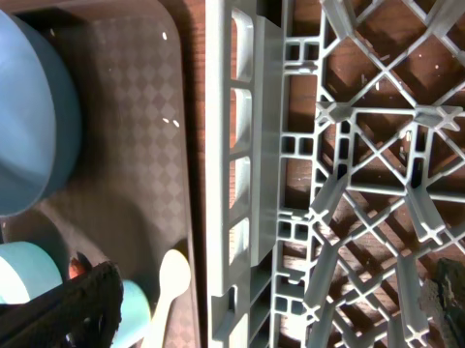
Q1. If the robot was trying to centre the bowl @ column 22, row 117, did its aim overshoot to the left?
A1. no

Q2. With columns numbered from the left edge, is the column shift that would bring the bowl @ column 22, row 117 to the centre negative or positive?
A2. positive

